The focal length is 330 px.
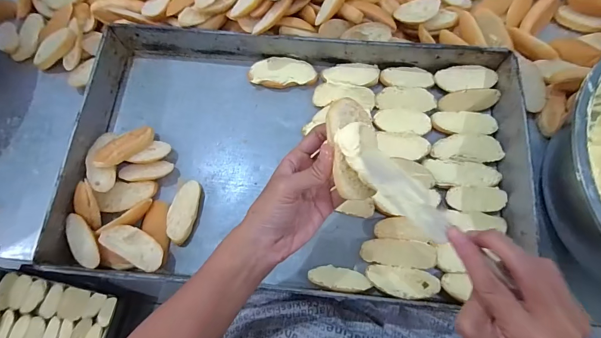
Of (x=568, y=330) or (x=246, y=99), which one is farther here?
(x=246, y=99)

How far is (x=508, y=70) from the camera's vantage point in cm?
48.6

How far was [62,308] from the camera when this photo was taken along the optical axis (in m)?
0.86

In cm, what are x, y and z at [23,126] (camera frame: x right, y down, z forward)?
(-44.3, -6.8, 53.1)

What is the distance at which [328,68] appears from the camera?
537 millimetres

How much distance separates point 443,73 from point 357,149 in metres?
0.34

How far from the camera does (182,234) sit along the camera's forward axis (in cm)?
46.1

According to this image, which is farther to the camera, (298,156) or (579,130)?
(579,130)

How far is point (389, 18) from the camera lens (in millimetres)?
496

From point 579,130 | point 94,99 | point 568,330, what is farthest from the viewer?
point 94,99

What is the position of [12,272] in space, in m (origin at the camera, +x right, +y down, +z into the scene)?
(-0.772, 0.277, 0.891)

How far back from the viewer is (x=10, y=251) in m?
0.47

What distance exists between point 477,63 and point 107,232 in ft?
1.91

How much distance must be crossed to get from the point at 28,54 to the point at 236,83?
1.200ft

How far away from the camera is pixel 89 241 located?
1.428 ft

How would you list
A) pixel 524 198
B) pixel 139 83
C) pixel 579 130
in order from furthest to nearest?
pixel 139 83, pixel 524 198, pixel 579 130

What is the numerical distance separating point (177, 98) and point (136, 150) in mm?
113

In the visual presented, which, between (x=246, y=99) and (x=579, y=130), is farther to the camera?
(x=246, y=99)

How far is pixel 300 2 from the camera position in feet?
1.67

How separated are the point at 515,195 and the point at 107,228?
54.6 centimetres

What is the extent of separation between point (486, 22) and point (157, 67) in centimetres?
52.6

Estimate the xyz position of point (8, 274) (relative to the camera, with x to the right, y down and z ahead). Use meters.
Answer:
(-0.774, 0.281, 0.883)

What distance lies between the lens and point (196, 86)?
1.815 feet
